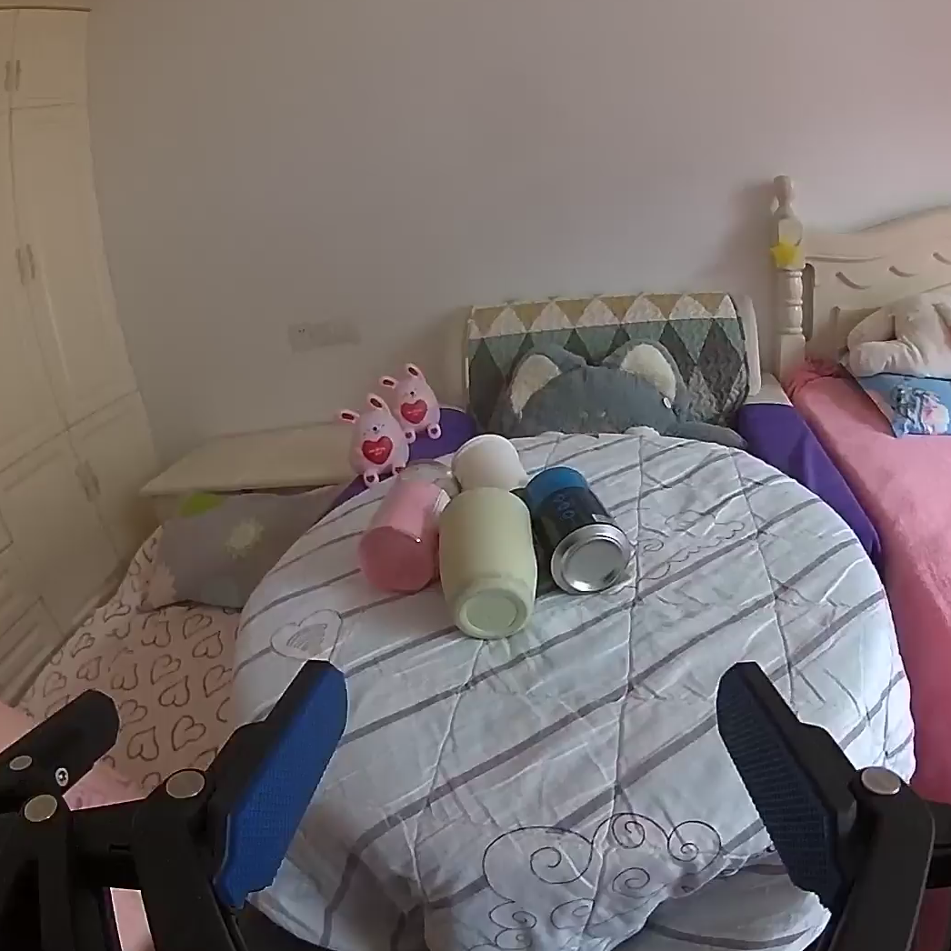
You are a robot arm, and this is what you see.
### Would the blue can make it through a 4.1 centimeters-wide passage? Yes or no?
No.

### Pick the nearer of the blue can and the white cup near (487,460).
The blue can.

